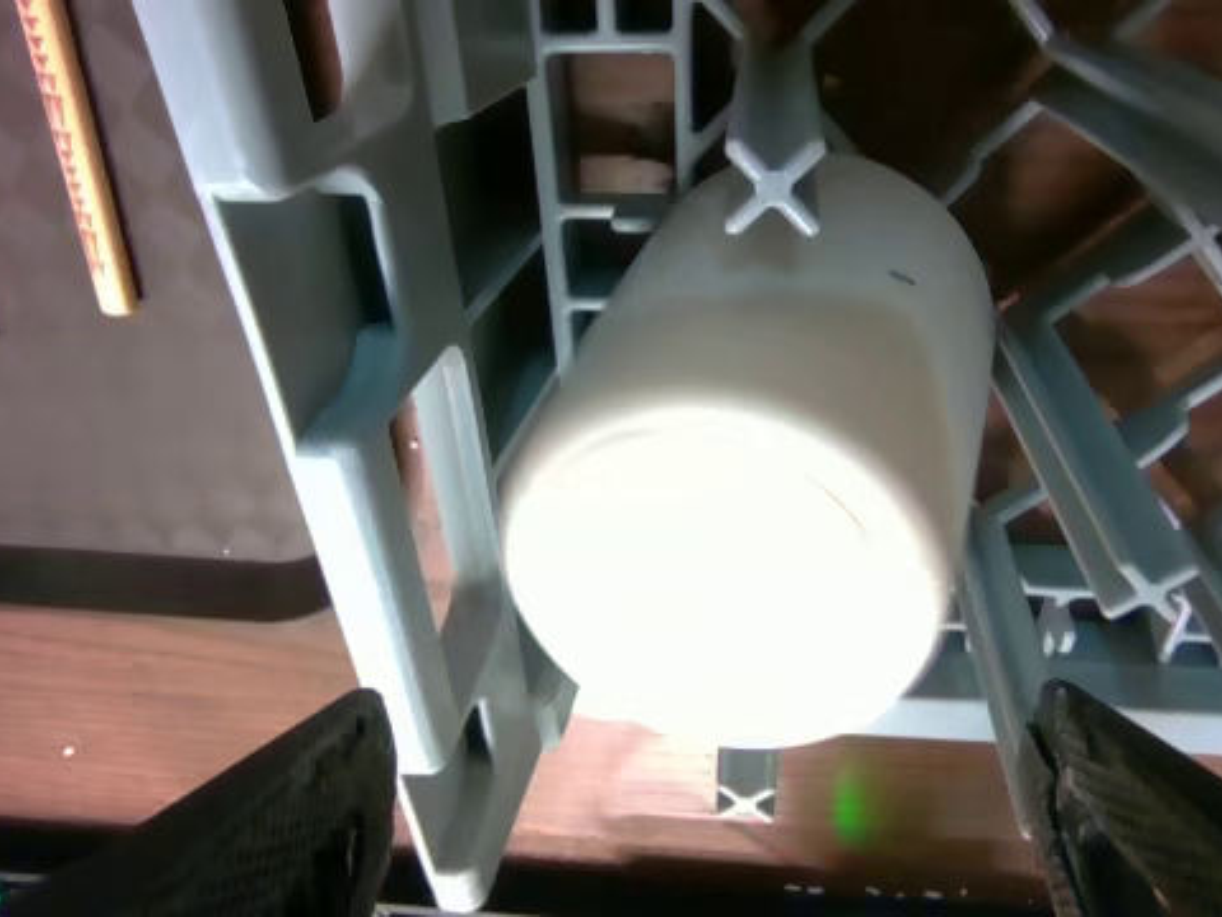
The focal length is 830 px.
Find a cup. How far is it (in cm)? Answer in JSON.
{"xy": [742, 459], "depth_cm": 9.6}
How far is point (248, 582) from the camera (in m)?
0.248
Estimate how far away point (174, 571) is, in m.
0.250
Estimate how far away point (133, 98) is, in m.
0.173
